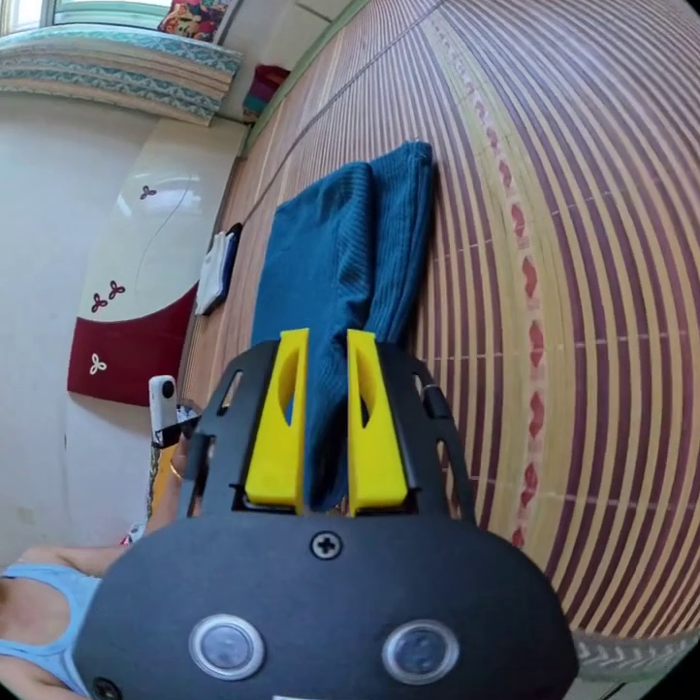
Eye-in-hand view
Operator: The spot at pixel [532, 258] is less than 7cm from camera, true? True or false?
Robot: False.
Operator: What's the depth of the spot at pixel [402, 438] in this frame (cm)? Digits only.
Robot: 7.6
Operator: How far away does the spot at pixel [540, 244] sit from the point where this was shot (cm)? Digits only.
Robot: 13.8
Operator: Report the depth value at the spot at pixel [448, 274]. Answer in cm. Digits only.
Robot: 20.0
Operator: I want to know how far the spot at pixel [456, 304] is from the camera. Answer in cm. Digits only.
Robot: 19.2
